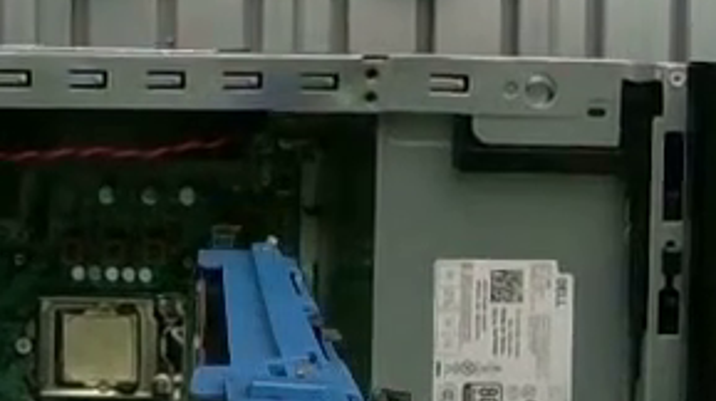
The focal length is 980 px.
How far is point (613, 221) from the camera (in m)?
0.30
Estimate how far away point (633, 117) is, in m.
0.29
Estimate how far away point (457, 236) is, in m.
0.30
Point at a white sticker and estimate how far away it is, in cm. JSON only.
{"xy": [501, 310], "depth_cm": 29.7}
